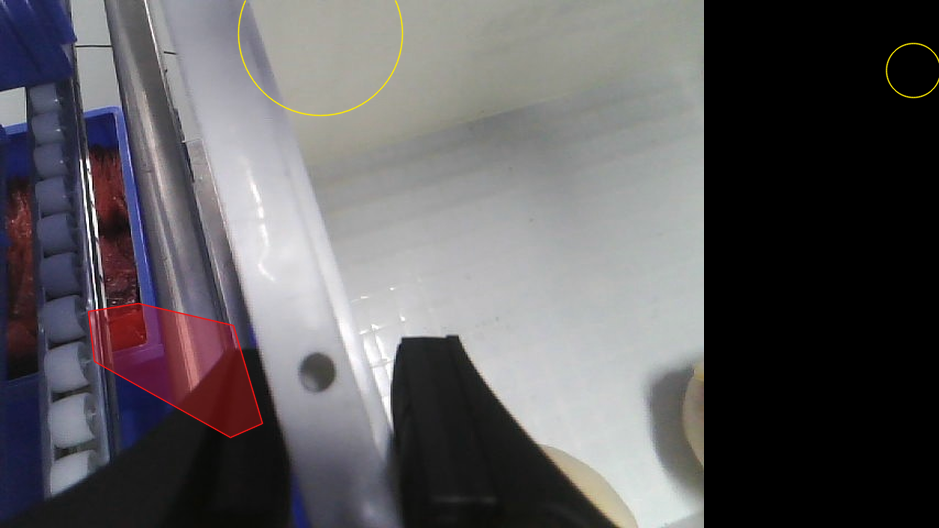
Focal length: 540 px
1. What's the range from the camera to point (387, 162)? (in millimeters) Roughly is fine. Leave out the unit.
343
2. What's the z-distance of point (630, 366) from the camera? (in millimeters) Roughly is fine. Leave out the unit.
315
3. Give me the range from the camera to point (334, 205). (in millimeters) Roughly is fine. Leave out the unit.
331
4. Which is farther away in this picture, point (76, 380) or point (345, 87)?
point (76, 380)
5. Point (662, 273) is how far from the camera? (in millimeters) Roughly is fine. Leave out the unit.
336
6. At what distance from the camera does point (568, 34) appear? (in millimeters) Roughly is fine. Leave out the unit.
297
